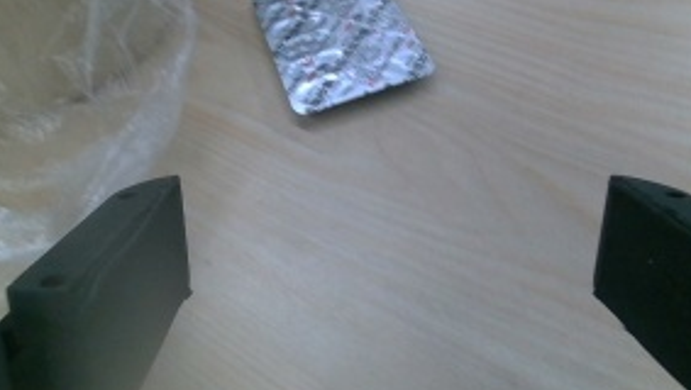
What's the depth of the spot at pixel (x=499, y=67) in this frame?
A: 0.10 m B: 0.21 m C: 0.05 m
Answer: B: 0.21 m
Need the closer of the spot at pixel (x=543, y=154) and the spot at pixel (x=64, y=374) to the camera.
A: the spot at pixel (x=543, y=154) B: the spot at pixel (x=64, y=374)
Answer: B: the spot at pixel (x=64, y=374)
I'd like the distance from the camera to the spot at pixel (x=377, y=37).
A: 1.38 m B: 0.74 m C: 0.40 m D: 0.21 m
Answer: D: 0.21 m
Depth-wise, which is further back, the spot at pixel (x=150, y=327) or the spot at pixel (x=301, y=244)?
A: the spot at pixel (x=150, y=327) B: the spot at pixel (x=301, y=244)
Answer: B: the spot at pixel (x=301, y=244)
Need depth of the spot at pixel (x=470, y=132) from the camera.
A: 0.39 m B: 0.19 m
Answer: B: 0.19 m
